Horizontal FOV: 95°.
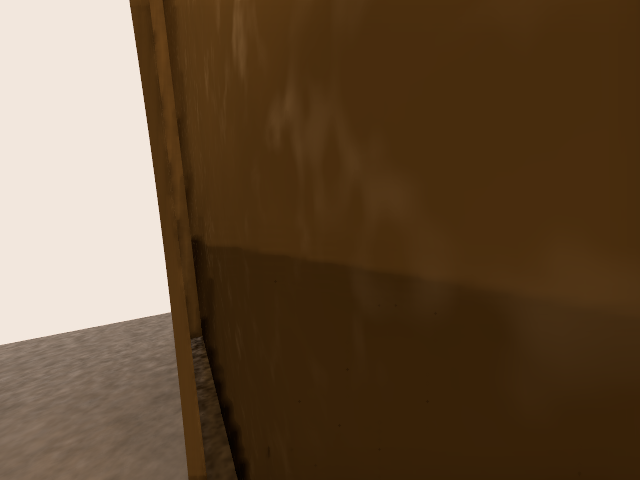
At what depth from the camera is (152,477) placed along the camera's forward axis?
35.33 inches

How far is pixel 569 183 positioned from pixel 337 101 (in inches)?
4.35

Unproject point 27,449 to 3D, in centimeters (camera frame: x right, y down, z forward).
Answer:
(-107.5, 77.0, 107.7)

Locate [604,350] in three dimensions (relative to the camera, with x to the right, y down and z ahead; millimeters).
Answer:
(61, 24, 63)

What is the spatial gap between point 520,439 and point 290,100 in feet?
0.680

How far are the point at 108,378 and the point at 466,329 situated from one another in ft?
6.682

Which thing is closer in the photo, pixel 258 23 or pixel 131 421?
pixel 258 23

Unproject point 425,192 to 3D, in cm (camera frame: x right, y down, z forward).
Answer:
(3.7, -1.7, 10.3)

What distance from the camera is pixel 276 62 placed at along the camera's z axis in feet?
0.712

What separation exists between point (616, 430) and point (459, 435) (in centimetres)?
4.9

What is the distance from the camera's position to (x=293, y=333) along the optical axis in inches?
9.85

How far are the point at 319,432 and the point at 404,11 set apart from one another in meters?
0.255

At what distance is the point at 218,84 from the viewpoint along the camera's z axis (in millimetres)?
441

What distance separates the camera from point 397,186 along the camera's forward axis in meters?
0.115

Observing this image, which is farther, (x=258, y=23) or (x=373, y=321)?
(x=258, y=23)

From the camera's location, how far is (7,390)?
1.554 m

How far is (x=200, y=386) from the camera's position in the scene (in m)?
1.409

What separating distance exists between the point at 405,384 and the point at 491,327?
0.177ft

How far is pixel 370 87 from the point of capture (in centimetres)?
12.3

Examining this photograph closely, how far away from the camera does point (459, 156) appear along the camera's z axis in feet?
0.292

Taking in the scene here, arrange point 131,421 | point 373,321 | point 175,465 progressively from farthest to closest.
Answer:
point 131,421 > point 175,465 > point 373,321

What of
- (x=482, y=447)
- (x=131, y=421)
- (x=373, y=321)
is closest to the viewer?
(x=482, y=447)
